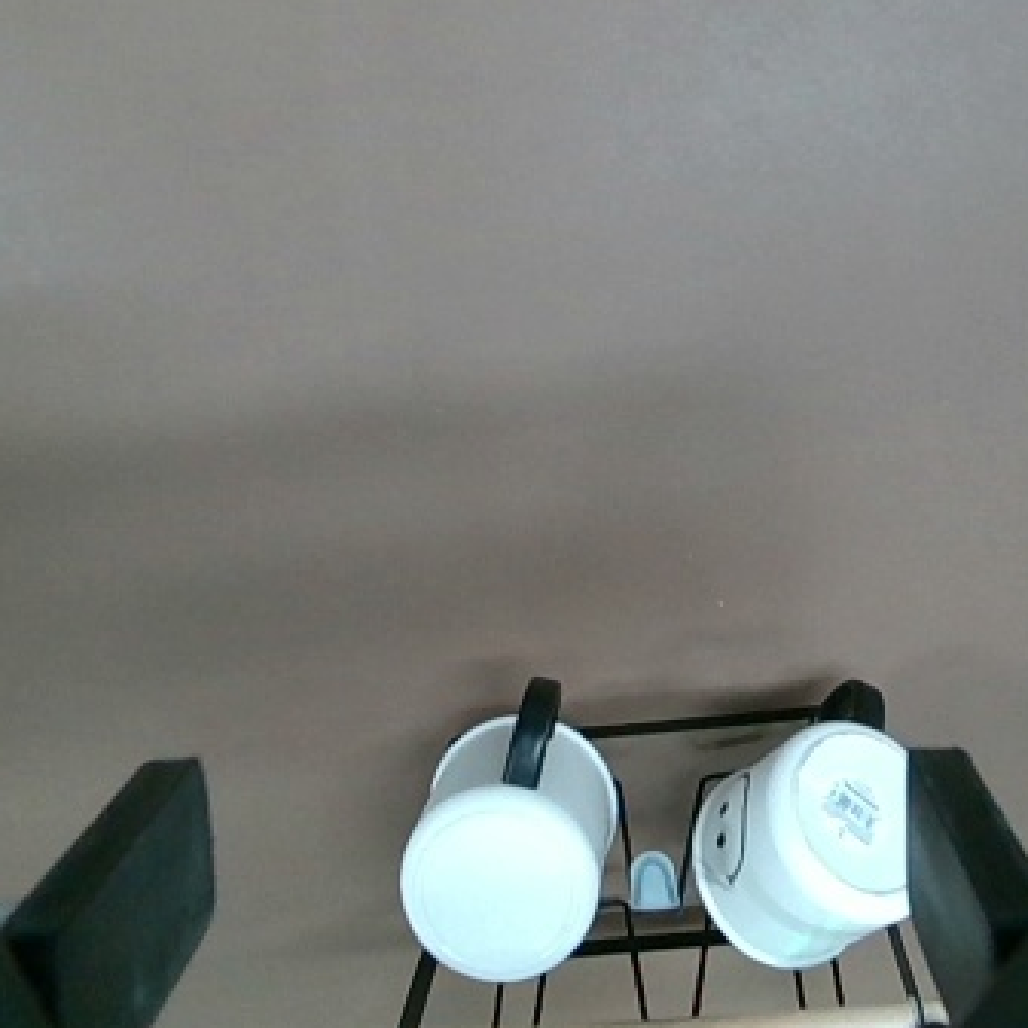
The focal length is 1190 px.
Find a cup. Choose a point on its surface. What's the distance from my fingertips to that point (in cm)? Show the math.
Where the fingertips would meet: at (561, 773), depth ~ 16.4 cm
Cup: at (514, 834), depth ~ 50.5 cm
Forward = object depth - fingertip depth = 50.5 - 16.4 = 34.1 cm
Right of the fingertips ~ -4.3 cm
Down from the fingertips ~ 15.1 cm
Total distance = sqrt(forward**2 + right**2 + down**2) = sqrt(34.1**2 + (-4.3)**2 + 15.1**2) = 37.5 cm
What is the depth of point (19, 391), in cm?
62.8
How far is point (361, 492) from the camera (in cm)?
63.2
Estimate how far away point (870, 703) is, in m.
0.576
